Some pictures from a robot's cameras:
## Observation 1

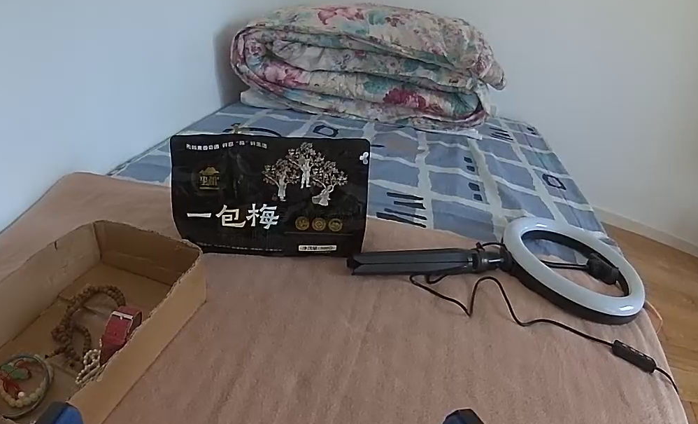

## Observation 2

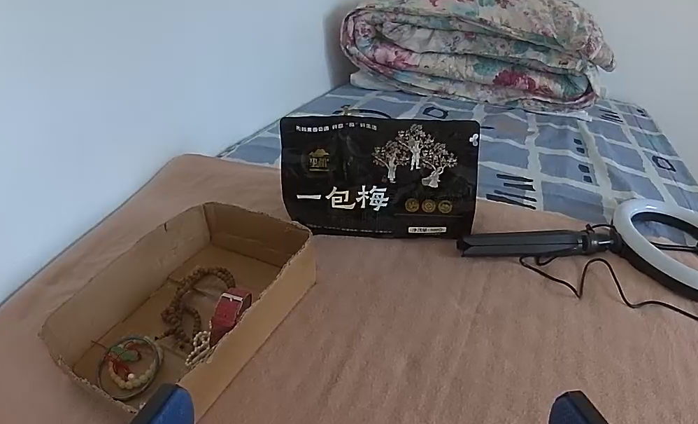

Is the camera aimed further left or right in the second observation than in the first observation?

Left

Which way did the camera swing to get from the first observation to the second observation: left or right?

Left

